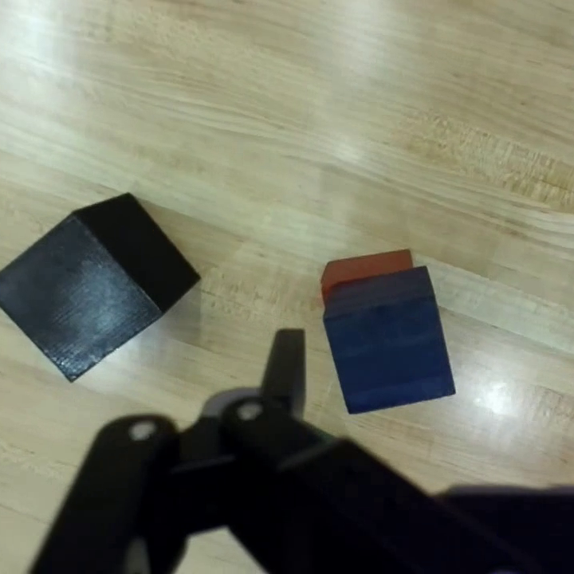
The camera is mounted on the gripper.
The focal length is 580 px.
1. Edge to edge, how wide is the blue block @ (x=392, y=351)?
To grasp the blue block @ (x=392, y=351), the gripper must open about 5 centimetres.
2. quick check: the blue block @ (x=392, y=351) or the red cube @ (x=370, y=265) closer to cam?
Comparing the blue block @ (x=392, y=351) with the red cube @ (x=370, y=265), the nearer to the camera is the blue block.
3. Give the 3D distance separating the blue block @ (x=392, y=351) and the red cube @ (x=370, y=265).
The red cube @ (x=370, y=265) lies at a distance from the blue block @ (x=392, y=351) of about 8 centimetres.
